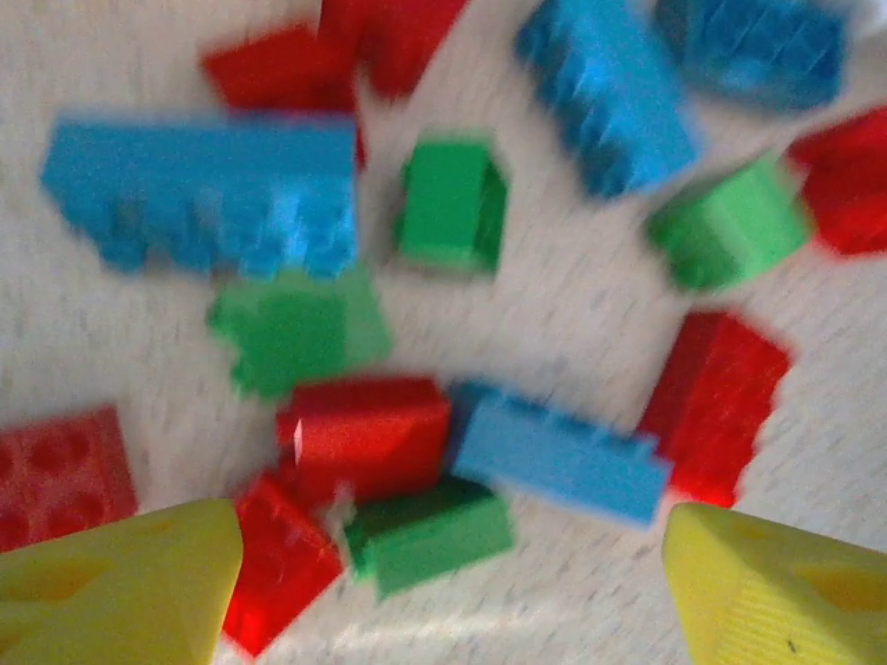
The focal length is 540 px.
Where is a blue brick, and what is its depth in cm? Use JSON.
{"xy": [244, 194], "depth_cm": 11.3}
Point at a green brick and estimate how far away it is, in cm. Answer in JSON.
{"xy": [413, 539], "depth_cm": 13.4}
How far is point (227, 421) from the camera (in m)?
0.15
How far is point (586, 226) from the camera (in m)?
0.18
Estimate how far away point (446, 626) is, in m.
0.17
